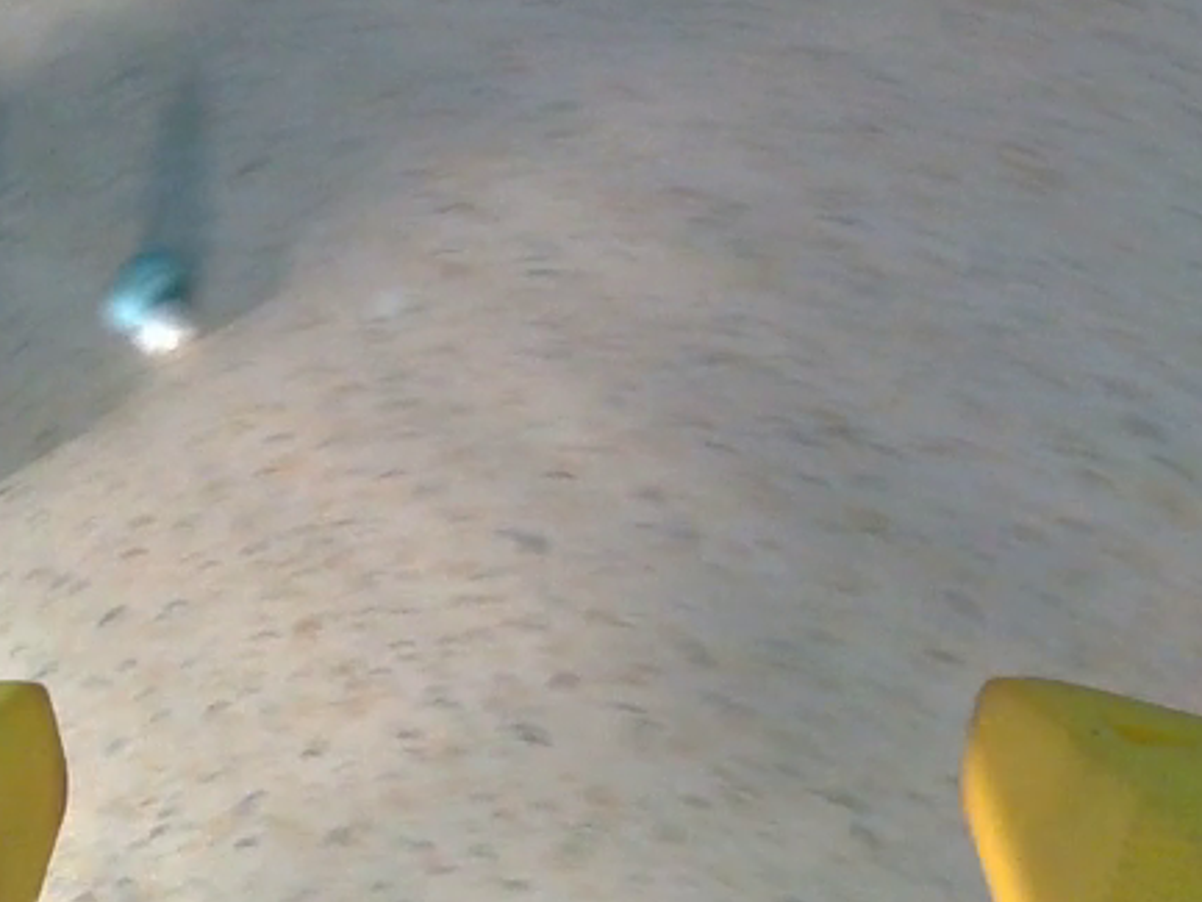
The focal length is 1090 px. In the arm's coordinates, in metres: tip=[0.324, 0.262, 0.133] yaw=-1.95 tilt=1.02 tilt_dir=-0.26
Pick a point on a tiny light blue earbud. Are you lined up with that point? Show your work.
Tiny light blue earbud: at (148, 309)
Going straight down, the gripper lands at: (647, 874)
Error right in the image ≈ -0.112 m
Error up in the image ≈ 0.129 m
Image right, in the arm's axes = (cos(yaw), sin(yaw)) = (cos(-1.95), sin(-1.95)) = (-0.370, -0.929)
Image up, in the arm's axes = (-sin(yaw), cos(yaw)) = (0.929, -0.370)
Move = error right * image right + error up * image up = -0.112 * (-0.370, -0.929) + 0.129 * (0.929, -0.370) = (0.161, 0.056) m
Goal = tip + move = (0.324, 0.262) + (0.161, 0.056) = (0.485, 0.318) m
Distance to move = sqrt(0.161^2 + 0.056^2) = 0.170 m
Lined up (within 0.02 m)? 0.170 >= 0.02, so no
